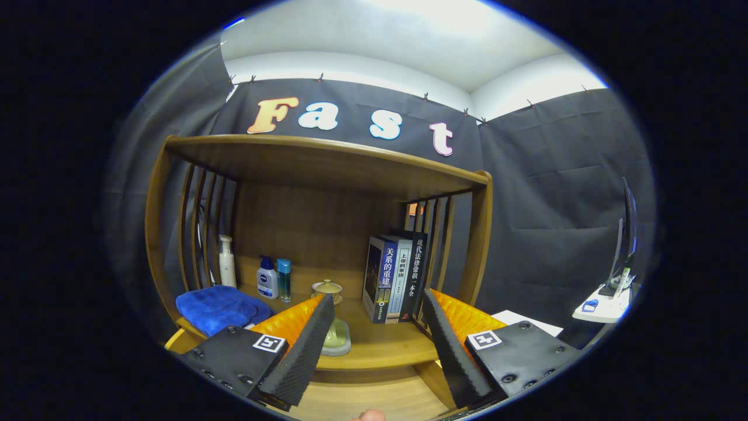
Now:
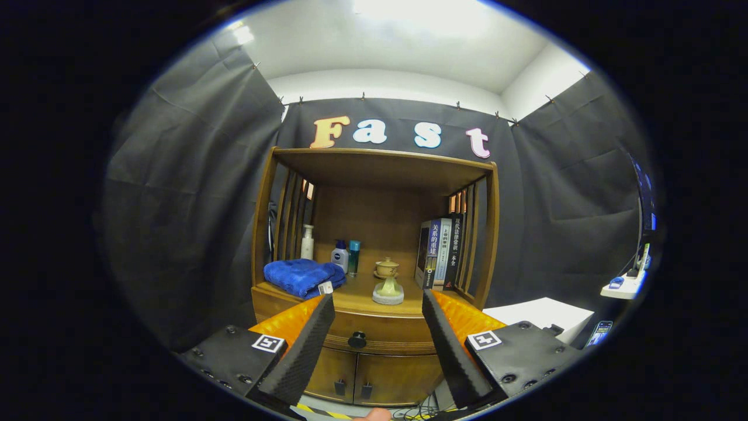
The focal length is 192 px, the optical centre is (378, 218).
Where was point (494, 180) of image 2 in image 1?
[487, 197]
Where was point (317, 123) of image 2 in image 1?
[261, 103]
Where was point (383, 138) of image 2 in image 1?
[333, 124]
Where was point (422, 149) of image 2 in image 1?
[377, 140]
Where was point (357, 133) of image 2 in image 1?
[304, 116]
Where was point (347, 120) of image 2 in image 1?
[296, 102]
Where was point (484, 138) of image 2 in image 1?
[448, 134]
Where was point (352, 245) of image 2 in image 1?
[280, 266]
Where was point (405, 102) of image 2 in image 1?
[366, 87]
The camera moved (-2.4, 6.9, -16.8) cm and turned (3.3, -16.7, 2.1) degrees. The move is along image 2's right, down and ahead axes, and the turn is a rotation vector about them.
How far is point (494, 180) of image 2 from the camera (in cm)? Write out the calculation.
In image 1: (487, 197)
Lens distortion: too large to triangulate
Depth: about 37.8 cm
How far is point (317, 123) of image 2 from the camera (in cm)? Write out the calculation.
In image 1: (261, 103)
Lens distortion: too large to triangulate
Depth: about 118.6 cm
